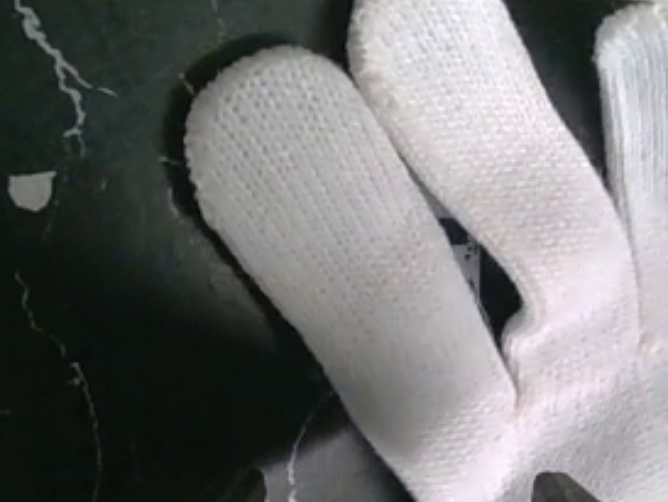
Question: Give me the range from the camera to point [527, 424].
A) 7.0cm B) 10.9cm C) 25.9cm D) 16.8cm
Answer: D

Question: Please tell me the depth of point [647, 380] as seen from the camera.
A) 79.1cm B) 37.5cm C) 17.8cm D) 166.6cm
Answer: C

Question: What distance separates point [642, 422] from the camera?
A) 29.9cm B) 10.5cm C) 6.3cm D) 17.7cm
Answer: D

Question: distance from point [642, 422] to point [666, 419]? Answer in centimeters.
Answer: 0.6cm

Question: Estimate the real-world distance between point [527, 424] and point [179, 62].
A) 8.6cm B) 34.4cm C) 17.2cm D) 68.8cm
Answer: A

Question: Measure how far point [647, 380] and point [45, 175] are from each other.
A) 11.5cm B) 6.5cm
Answer: A

